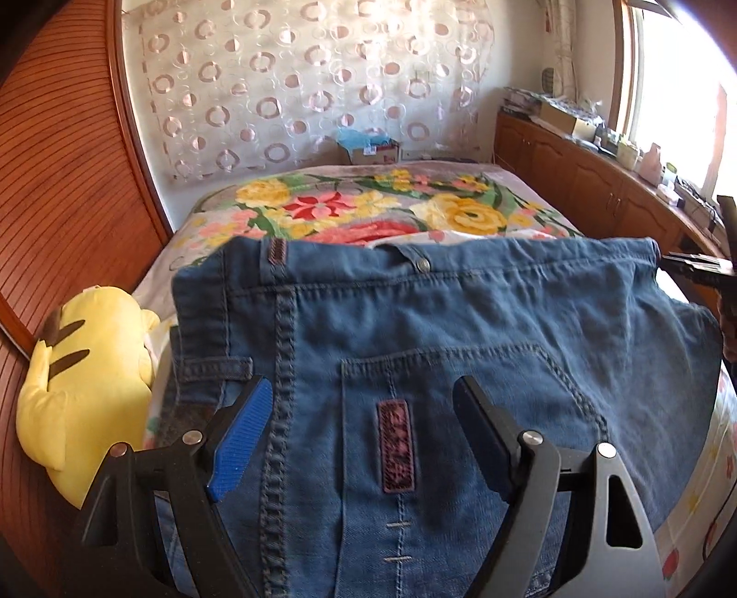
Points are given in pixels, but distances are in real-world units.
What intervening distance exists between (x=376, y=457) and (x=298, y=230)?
73.9 cm

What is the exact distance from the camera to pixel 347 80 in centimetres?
127.1

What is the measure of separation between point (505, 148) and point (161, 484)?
7.310 feet

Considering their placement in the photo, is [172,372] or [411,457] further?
[172,372]

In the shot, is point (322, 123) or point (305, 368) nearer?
point (305, 368)

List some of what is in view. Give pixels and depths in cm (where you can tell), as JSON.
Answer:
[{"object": "metal button", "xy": [422, 265], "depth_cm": 18.9}, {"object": "yellow plush toy", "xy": [88, 382]}]

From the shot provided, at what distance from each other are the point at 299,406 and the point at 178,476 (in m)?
0.10

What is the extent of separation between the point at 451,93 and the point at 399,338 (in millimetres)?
1909

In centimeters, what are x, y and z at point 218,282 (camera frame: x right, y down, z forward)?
(-9.1, -1.8, 16.6)

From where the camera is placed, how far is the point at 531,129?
1.27 metres

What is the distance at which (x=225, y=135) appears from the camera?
1.35 metres

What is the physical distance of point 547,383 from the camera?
14.3 centimetres

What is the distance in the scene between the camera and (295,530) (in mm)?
102

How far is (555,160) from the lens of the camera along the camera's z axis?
3.908 feet

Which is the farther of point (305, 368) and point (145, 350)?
point (145, 350)

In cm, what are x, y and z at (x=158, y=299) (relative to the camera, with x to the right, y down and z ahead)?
(-45.4, -2.5, 52.4)

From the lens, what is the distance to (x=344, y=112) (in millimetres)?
1421

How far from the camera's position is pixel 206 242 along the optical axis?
0.70 m
